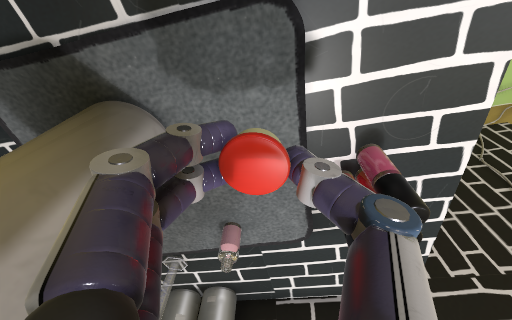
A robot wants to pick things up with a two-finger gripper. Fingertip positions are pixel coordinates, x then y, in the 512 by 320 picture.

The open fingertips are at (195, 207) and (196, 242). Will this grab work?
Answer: No

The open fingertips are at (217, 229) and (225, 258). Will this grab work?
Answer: Yes

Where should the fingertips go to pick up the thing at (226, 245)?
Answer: [[213, 242], [246, 246]]

